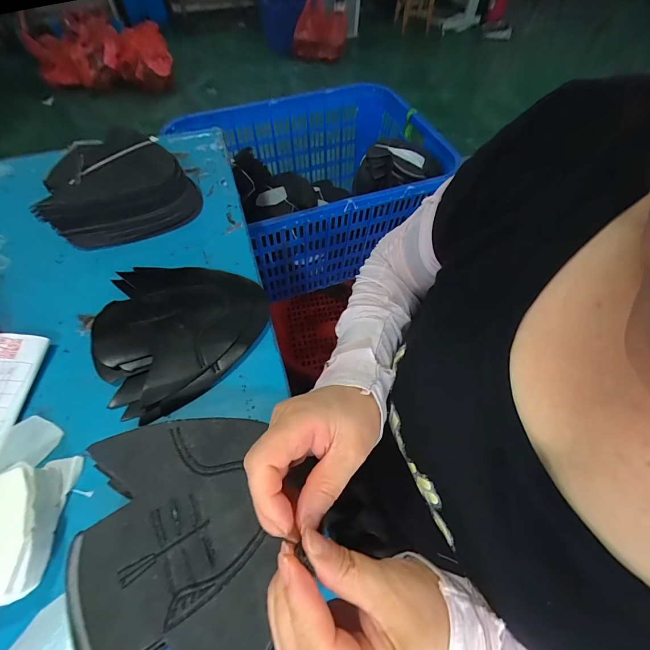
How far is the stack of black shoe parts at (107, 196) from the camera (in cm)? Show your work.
Edges: (40, 219), (177, 159)
True size: about 23.5 cm
Apparent size = sqrt((177 - 40)^2 + (219 - 159)^2) = 150 px
Focal length: about 330 px
Distance = focal length * true size / apparent size = 330 * 23.5 / 150 = 51.7 cm
